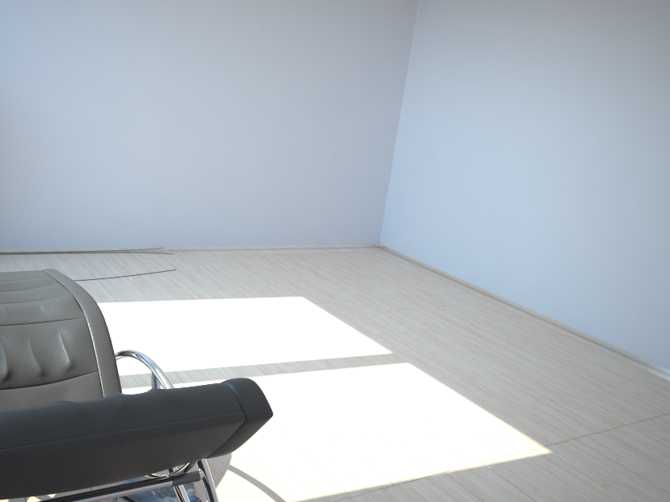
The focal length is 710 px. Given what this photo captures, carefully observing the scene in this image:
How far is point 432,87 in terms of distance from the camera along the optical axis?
287 inches

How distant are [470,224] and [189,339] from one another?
331 centimetres

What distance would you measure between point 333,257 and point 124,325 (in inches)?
118

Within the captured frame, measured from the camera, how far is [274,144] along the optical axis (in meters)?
6.97

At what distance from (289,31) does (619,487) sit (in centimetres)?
492

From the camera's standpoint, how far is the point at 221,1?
6.29 metres

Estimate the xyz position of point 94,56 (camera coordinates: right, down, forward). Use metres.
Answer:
(-1.96, -1.59, 5.83)

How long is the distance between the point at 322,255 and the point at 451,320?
1.94 meters

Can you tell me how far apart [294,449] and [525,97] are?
13.6 ft

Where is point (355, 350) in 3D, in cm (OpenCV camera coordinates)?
(14, 68, 485)

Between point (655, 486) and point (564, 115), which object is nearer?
point (655, 486)

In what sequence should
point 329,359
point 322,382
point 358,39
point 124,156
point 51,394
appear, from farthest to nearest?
point 358,39, point 124,156, point 329,359, point 322,382, point 51,394

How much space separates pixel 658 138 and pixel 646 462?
2.56 metres

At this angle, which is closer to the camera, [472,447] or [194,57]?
[472,447]

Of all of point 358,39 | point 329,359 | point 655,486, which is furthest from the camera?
point 358,39

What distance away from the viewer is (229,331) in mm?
4850

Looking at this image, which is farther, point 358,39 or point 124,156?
point 358,39

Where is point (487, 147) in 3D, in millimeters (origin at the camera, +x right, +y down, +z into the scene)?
(1428, -965, 6700)

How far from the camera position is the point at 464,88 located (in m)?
6.93

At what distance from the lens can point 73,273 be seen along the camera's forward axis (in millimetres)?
5605

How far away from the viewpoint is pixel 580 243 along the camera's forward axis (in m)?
5.87

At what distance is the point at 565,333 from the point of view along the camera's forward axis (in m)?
5.88

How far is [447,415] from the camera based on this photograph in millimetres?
4046
